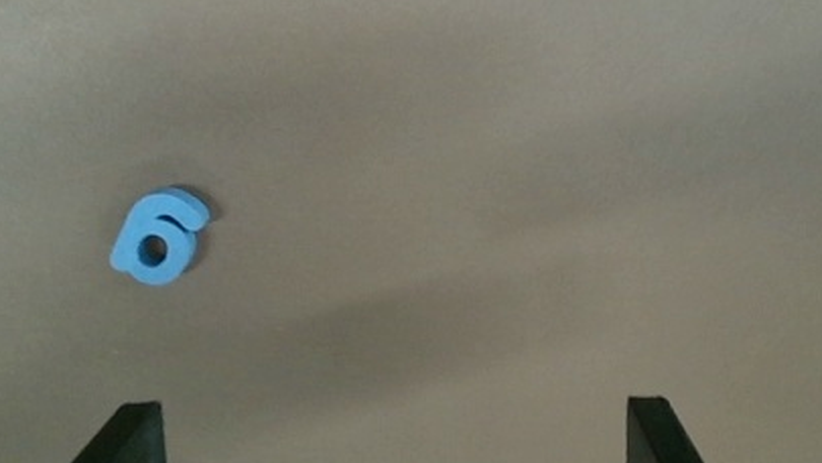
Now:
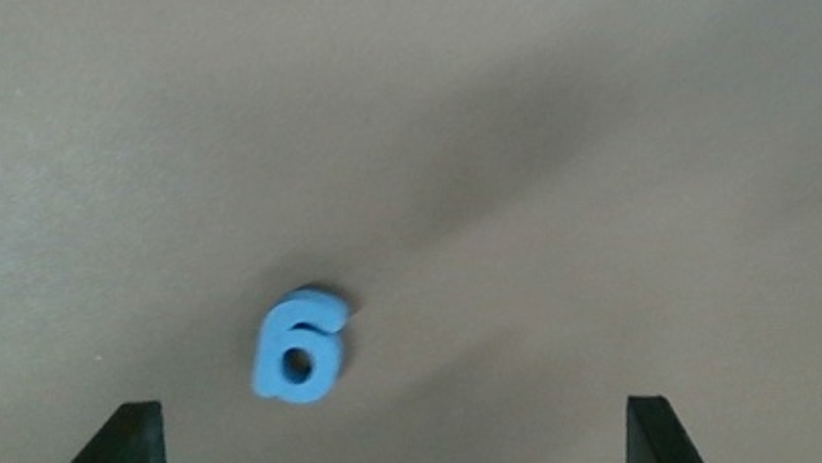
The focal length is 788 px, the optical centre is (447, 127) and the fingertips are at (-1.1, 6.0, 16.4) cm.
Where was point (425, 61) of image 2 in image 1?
[336, 24]
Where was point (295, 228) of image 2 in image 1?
[184, 133]
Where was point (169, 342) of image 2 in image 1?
[45, 202]
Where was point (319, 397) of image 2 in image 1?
[167, 282]
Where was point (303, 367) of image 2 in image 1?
[158, 253]
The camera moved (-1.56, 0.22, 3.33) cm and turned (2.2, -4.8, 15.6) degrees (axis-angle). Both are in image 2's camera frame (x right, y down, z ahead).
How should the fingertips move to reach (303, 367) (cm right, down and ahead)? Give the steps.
Same point in image 1: (158, 253)
Lens distortion: small
With the camera's turn undone = (158, 253) rotated by (-2.2, 4.8, -15.6) degrees = (275, 344)
Parallax in x = 275 - 303 = -28 px
Pixels from centre = 275 - 447 = -172 px
Depth = (focal length * move right - pixels from centre * move ahead) / parallax = (788 * (-1.56) - (-172) * 3.33) / (-28) = (-1229.28 - (-572.76)) / (-28) = -656.52 / (-28) = 23.4 cm
Right of the camera = (x - centre x) * depth / focal length = (303 - 447) * 23.4 / 788 = -4.3 cm
Down from the camera = (y - centre y) * depth / focal length = (367 - 127) * 23.4 / 788 = 7.1 cm
From the fingertips = (right, down, depth) - fingertips = (-4.3, 7.1, 23.4) - (-1.1, 6.0, 16.4) = (-3.2, 1.1, 7.0) cm
Is that point where the fingertips would close? no
